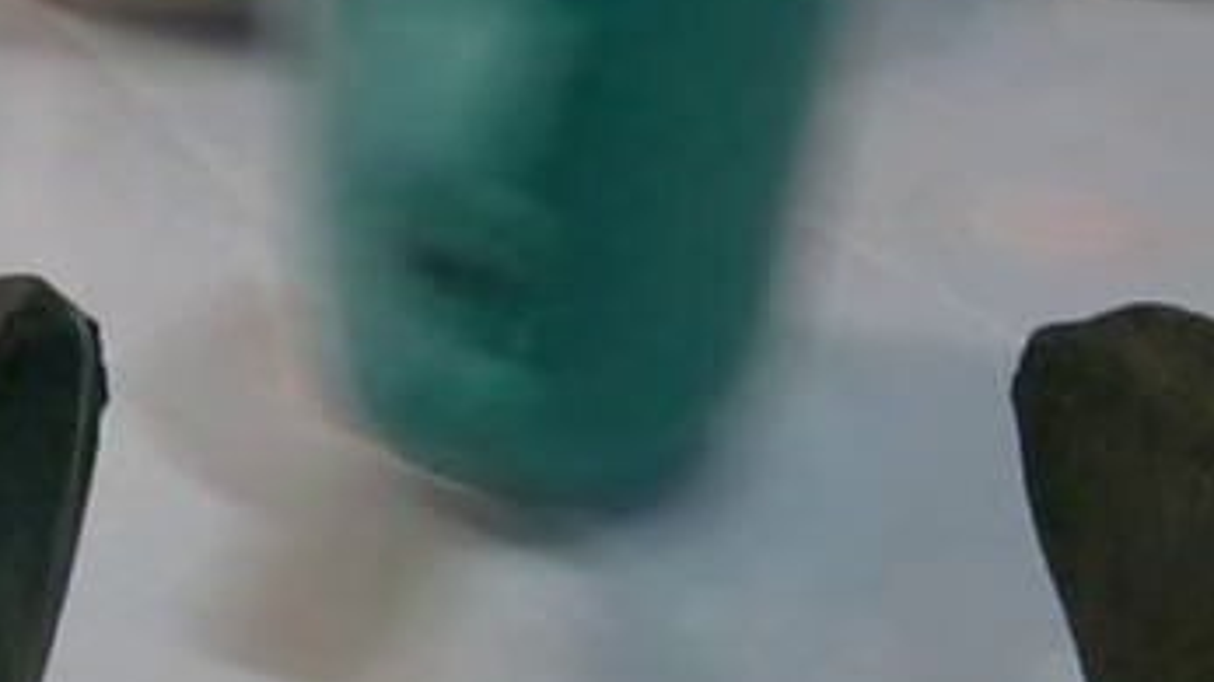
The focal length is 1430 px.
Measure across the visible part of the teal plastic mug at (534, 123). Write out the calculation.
Actual size ≈ 6.5 cm
Edges: (313, 60), (791, 197)
Size in the image = sqrt((791 - 313)^2 + (197 - 60)^2) = 497 px
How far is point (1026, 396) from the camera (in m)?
0.103
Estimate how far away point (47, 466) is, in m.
0.089
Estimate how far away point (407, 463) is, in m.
0.226
